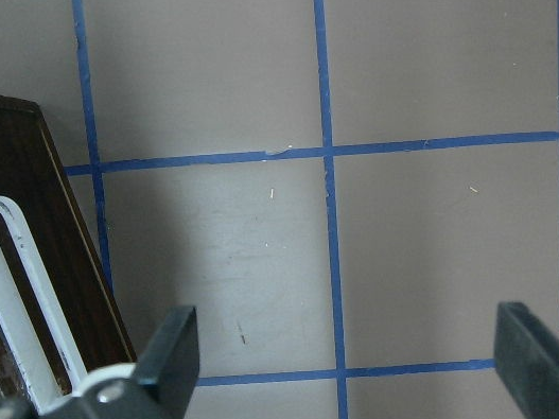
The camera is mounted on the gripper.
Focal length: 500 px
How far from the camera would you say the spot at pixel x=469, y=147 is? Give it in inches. Estimated at 19.1 inches.
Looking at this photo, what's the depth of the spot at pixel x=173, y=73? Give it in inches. About 19.5 inches.
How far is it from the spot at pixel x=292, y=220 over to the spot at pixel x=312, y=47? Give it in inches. I'd say 6.8 inches.
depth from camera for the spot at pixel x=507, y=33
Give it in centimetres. Somewhere near 46.7 centimetres.
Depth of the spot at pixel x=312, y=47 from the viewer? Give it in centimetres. It's 48.3 centimetres away.
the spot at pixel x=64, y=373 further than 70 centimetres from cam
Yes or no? No.
